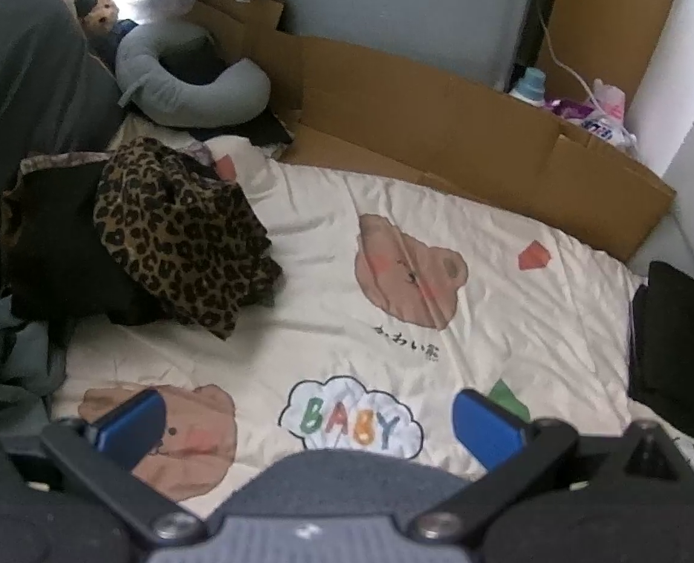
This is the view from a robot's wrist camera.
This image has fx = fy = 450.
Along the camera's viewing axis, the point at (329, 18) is 73 cm out.
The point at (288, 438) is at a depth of 52 cm.
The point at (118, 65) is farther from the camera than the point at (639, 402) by 9 cm.
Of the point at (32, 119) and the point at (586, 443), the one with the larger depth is the point at (32, 119).
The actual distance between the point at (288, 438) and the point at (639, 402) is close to 54 cm.
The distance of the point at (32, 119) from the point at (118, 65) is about 20 cm.
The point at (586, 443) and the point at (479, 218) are 73 cm apart.
